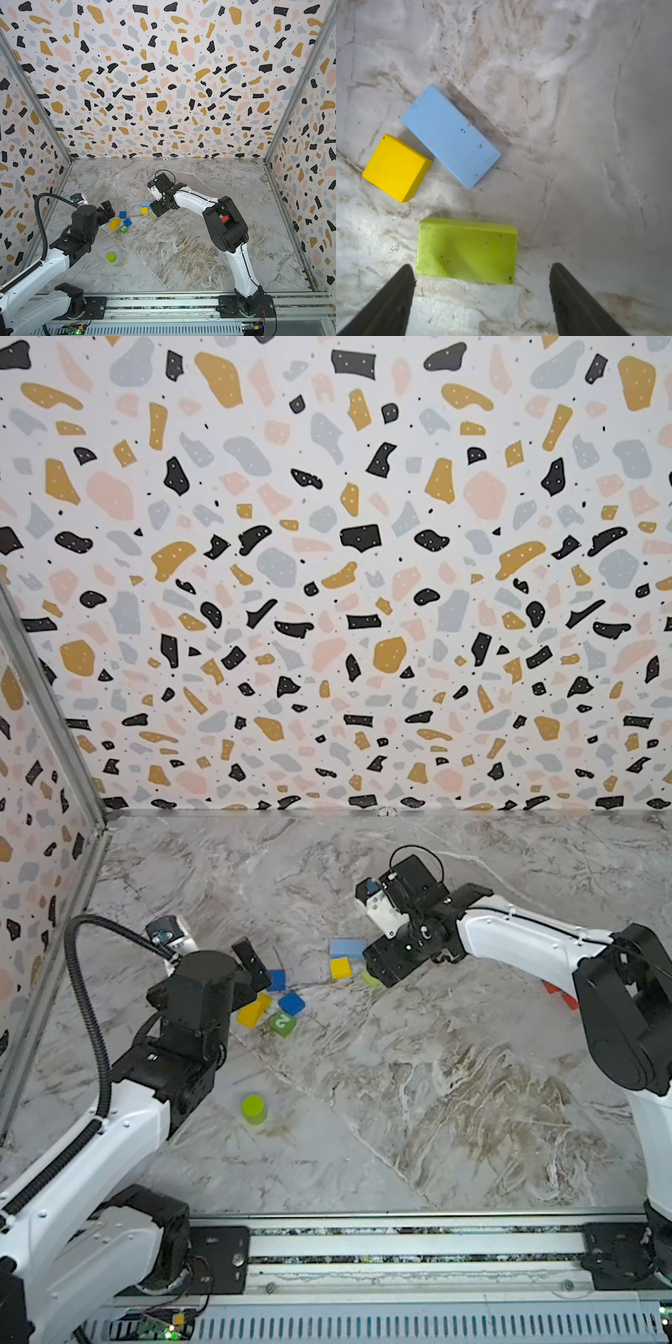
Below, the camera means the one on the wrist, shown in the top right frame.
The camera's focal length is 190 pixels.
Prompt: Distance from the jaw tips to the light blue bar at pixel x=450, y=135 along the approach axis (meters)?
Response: 0.051

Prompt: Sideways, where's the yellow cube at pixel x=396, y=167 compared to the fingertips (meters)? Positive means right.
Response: -0.052

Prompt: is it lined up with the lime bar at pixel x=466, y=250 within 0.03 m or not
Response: Yes

